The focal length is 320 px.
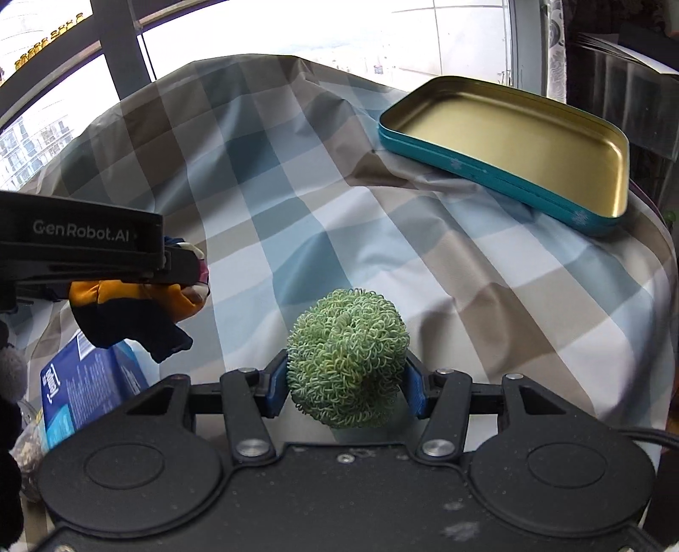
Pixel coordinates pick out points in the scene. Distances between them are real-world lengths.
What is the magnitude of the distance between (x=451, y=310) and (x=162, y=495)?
8.21 inches

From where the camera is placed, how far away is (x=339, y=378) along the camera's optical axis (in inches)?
4.21

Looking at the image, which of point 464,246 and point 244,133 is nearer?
point 464,246

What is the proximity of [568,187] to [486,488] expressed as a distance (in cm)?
35.0

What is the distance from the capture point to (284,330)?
22.2cm

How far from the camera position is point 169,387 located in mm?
79

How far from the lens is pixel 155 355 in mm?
142

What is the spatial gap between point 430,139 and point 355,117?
10.1cm

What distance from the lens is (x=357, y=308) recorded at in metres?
0.126

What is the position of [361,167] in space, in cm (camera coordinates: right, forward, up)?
(1.6, 36.8, 13.6)

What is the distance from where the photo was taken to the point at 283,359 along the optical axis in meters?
0.124

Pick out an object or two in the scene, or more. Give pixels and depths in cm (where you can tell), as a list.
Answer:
- checked cloth (381, 263): 27.0 cm
- blue printed packet (80, 395)
- green curly scrubber ball (346, 359): 10.9 cm
- teal tin (505, 145): 33.6 cm

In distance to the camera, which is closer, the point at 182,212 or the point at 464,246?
the point at 464,246

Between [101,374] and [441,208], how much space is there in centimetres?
31.5

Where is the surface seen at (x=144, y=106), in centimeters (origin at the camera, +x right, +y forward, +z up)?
(-29.5, 33.8, 25.1)

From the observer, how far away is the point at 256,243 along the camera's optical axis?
1.080 ft

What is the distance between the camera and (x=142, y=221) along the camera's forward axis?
0.086 meters

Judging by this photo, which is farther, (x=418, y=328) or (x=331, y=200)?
(x=331, y=200)
